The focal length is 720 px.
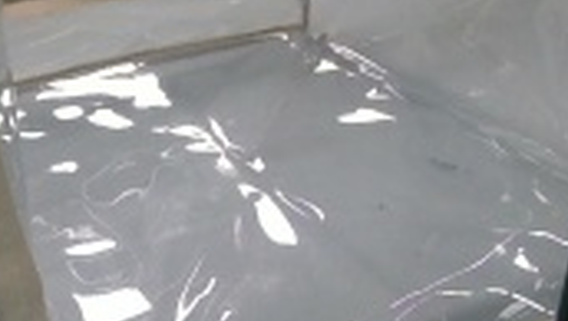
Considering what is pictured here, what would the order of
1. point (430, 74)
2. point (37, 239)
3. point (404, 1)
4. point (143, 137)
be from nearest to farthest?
point (37, 239), point (143, 137), point (430, 74), point (404, 1)

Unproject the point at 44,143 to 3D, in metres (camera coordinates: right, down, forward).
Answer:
(-0.099, -0.008, 0.288)

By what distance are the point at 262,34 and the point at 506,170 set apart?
0.167 meters

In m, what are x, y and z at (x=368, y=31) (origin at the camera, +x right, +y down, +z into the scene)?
(0.042, -0.069, 0.414)

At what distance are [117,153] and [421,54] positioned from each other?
172 millimetres

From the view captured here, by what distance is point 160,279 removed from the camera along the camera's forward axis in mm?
214

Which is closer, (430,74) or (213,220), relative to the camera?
(213,220)

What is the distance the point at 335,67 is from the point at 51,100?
138 mm

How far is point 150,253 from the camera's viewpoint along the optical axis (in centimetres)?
22.5

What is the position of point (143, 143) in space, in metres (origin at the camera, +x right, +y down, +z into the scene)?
(-0.057, -0.007, 0.290)

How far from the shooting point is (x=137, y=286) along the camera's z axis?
0.690ft

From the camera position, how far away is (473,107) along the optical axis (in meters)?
0.329

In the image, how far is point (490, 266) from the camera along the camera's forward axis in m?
0.230

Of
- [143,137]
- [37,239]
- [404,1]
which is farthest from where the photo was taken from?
[404,1]

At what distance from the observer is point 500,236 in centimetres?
24.4

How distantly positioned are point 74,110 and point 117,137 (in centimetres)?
3.5

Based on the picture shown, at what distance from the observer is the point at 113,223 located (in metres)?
0.239

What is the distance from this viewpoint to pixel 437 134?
0.304 metres

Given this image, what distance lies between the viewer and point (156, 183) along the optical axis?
264 mm

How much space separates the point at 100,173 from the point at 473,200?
132mm

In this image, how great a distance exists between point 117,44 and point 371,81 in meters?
0.128

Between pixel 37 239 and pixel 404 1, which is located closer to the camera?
pixel 37 239
